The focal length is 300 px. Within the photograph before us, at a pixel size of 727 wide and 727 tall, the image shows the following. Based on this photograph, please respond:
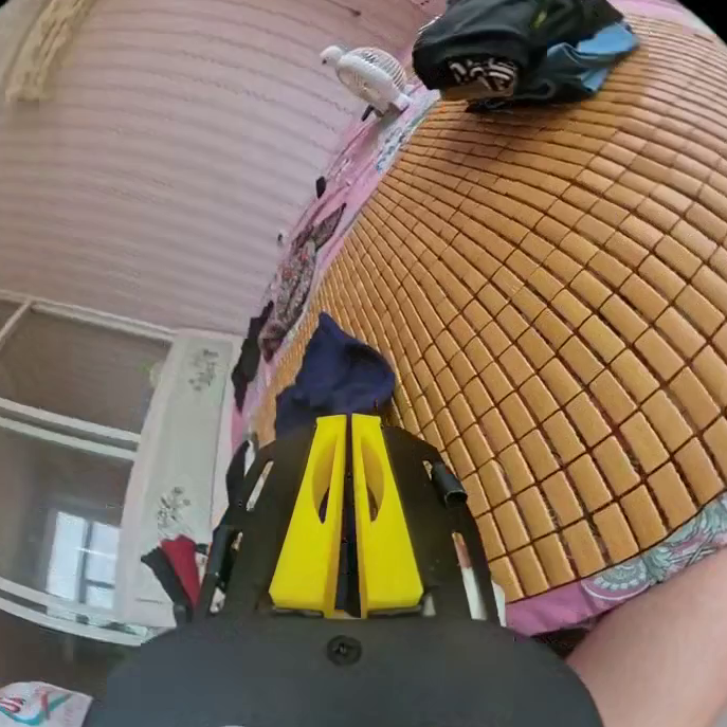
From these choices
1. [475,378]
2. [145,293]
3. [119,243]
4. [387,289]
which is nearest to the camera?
[475,378]

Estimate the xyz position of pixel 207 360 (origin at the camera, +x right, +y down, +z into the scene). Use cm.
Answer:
(-97.4, -4.7, 172.3)

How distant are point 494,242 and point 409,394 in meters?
0.19

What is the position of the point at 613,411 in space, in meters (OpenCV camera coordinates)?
(0.160, 0.022, 0.150)

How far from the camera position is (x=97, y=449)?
107.5 cm

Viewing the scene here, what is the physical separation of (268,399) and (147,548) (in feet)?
2.72

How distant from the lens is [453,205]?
0.37 metres

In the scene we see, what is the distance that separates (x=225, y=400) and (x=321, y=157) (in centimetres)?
143.9

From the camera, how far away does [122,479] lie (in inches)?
43.12

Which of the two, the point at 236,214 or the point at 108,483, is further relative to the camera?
the point at 236,214

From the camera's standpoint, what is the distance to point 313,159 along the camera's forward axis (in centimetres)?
141.1

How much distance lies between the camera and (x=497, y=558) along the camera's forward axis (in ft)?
0.59

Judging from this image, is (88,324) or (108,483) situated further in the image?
(88,324)

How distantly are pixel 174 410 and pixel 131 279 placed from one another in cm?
92.3

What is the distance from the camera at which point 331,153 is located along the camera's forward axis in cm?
134.7

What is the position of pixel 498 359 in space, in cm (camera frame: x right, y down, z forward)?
(11.7, -0.7, 24.4)

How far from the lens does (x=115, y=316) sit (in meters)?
1.62

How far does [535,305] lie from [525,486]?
0.474ft

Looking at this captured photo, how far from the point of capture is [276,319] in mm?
975

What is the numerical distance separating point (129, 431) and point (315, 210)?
58.09 inches

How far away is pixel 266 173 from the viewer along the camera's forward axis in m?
1.40

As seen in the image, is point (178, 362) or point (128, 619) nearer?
point (128, 619)

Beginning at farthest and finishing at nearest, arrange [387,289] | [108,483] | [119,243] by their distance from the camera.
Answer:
1. [119,243]
2. [108,483]
3. [387,289]
